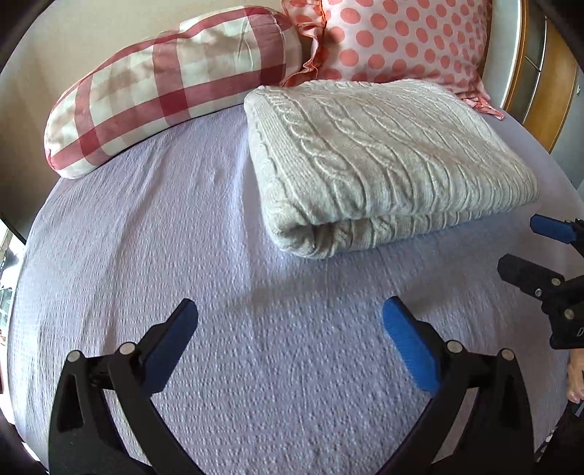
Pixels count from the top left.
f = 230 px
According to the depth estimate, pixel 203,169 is 18.0 centimeters from the camera.
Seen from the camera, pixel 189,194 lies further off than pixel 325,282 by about 4.3 centimeters.
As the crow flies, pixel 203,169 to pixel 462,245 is 21.8 centimeters.
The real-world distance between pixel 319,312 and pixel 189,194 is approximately 13.2 centimeters.
